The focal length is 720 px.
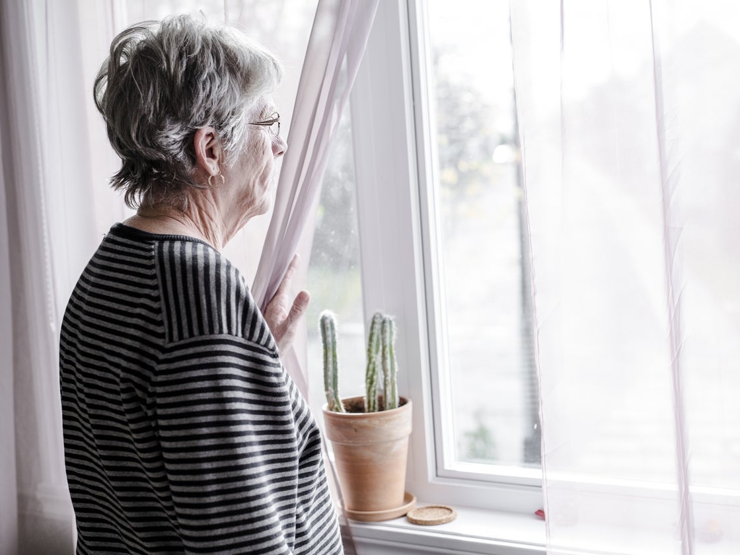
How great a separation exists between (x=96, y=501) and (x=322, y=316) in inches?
22.9

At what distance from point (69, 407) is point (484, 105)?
1044mm

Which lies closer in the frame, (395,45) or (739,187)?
(739,187)

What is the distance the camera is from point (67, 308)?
1.07 metres

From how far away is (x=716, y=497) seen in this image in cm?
103

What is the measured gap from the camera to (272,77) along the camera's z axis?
1.08m

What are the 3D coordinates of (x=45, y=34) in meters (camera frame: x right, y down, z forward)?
(-0.76, -0.57, 1.69)

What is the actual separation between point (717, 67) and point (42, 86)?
1.44 meters

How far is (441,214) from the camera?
1646 mm

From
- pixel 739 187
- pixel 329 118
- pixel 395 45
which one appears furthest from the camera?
pixel 395 45

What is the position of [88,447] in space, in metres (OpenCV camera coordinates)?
(-0.43, 0.26, 1.10)

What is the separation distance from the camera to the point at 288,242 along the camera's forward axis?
1355mm

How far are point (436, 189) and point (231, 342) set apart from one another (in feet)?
2.79

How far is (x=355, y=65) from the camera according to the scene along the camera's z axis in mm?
1282

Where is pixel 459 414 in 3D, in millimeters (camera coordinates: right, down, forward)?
(211, 322, 1696)

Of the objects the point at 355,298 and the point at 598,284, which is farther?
the point at 355,298

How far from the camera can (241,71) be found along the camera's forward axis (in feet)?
3.42

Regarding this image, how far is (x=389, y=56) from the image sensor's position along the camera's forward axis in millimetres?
1599

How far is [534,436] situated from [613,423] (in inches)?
20.3

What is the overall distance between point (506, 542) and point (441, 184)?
2.54ft

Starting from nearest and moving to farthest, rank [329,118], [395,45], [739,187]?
[739,187], [329,118], [395,45]

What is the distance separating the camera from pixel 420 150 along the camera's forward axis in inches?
63.2

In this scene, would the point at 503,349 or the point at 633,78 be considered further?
the point at 503,349
